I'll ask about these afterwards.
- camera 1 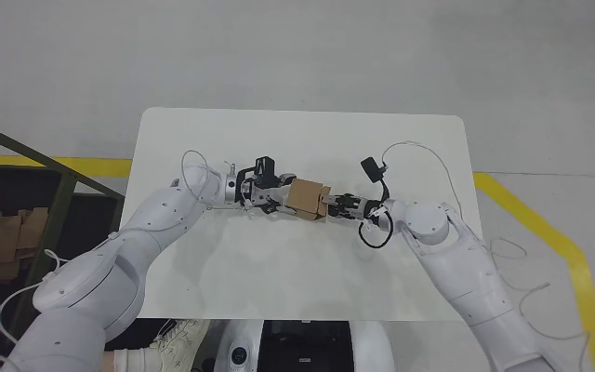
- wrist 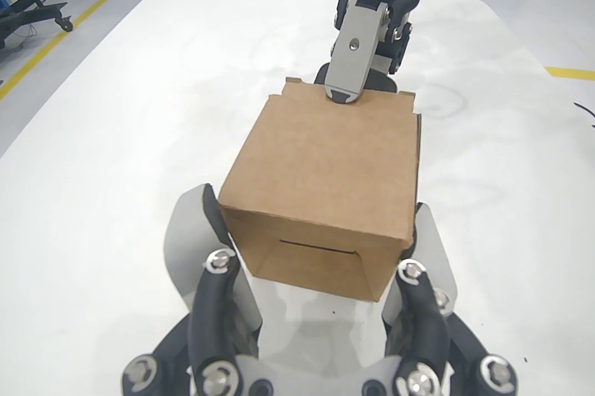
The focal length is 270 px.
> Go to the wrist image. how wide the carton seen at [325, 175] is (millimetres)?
81 mm
